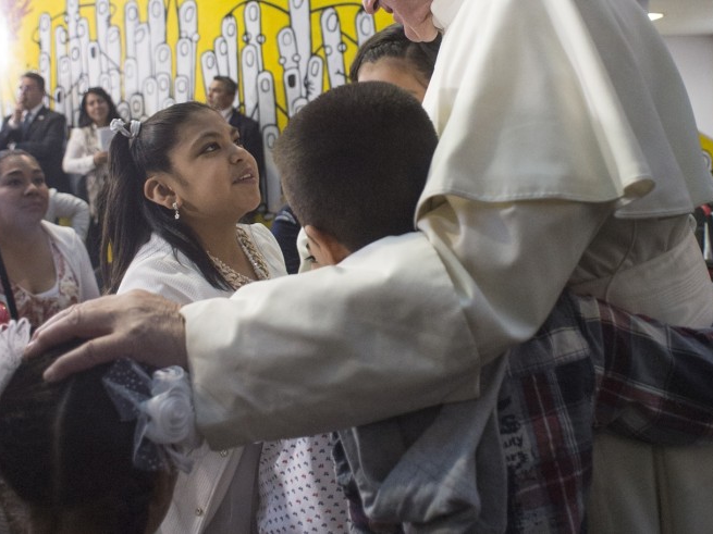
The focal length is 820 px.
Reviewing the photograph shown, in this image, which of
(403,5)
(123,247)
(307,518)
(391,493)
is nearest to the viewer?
(391,493)

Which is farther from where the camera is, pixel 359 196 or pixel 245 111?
pixel 245 111

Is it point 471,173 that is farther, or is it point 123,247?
point 123,247

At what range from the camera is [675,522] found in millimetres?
1219

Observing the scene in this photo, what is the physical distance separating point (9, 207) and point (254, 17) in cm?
470

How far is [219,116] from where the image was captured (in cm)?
239

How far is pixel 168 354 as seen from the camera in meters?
1.05

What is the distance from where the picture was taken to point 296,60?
25.7ft

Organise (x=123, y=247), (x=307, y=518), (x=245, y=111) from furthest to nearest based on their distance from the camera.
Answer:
(x=245, y=111), (x=123, y=247), (x=307, y=518)

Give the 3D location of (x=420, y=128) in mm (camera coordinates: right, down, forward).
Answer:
(88, -189, 1118)

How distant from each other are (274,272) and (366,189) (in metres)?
1.28

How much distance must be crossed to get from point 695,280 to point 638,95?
31 cm

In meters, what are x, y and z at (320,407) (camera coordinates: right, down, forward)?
(-0.04, 0.17, 1.02)

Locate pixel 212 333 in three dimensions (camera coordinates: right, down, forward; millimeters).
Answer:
(-182, 84, 1040)

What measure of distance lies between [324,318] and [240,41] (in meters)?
7.55

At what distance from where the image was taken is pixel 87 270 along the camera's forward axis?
3846mm

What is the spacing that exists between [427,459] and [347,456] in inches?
4.8

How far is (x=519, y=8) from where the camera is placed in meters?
1.17

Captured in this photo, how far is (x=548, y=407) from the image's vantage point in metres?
1.09

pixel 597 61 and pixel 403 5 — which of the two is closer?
pixel 597 61

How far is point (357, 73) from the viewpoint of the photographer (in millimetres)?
2756

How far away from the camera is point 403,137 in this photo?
1.10 m

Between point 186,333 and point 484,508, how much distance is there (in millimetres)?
437
